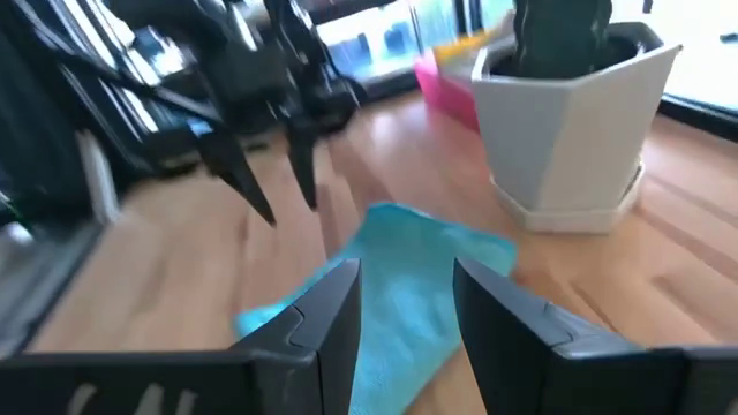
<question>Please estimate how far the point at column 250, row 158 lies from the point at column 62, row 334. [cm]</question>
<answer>The distance is about 33.9 cm.</answer>
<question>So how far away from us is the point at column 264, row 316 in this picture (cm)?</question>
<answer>It's about 32.2 cm away.</answer>
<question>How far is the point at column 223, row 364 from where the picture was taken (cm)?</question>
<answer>Estimated at 3.4 cm.</answer>
